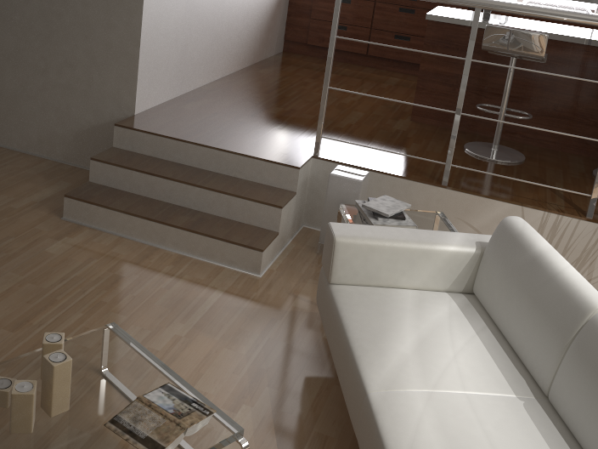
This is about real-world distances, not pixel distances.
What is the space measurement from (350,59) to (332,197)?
340cm

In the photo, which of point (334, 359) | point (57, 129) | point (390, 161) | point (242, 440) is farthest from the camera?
point (57, 129)

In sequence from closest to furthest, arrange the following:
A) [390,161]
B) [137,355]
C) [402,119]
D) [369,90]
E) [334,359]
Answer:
[137,355] → [334,359] → [390,161] → [402,119] → [369,90]

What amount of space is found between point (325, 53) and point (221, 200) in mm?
3530

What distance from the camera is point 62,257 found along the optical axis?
12.5 feet

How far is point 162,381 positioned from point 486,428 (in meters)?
1.05

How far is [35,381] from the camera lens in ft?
7.53

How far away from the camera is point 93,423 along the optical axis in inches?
93.7

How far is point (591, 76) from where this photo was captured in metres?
5.01

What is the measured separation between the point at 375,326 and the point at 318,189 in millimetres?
1724

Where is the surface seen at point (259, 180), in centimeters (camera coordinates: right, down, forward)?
(-23, -25, 430)

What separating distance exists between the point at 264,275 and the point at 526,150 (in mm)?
2232

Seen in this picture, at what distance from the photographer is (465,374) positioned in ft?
8.74

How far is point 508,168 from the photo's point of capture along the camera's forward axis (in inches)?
185

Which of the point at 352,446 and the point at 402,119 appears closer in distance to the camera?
the point at 352,446

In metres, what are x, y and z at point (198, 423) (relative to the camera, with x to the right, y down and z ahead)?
(-0.31, 0.60, 2.41)

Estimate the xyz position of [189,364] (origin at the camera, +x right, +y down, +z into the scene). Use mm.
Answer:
(-450, 564, 3161)

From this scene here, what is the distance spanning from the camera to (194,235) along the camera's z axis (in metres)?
3.97

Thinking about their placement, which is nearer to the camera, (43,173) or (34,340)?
(34,340)

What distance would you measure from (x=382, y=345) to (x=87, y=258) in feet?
5.79

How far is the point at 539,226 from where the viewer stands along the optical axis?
417cm

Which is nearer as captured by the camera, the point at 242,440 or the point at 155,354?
the point at 242,440

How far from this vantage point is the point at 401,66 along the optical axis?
23.2 ft
